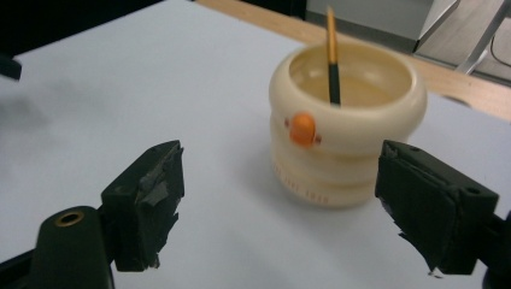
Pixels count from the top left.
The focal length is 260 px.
I'm about to grab the orange bump located at (303, 128). How wide is it in millimetres? Leave out the unit. 16
Please give distance of the orange bump located at (303, 128) from the thin stick located at (330, 54). Measure in millimetres. Leave out the unit. 77
How far away from the viewer does the orange bump located at (303, 128) sit in millimetres? Leave out the unit. 154
How far from the camera would you say the thin stick located at (330, 54) is in millimetres? Leave out the unit. 197
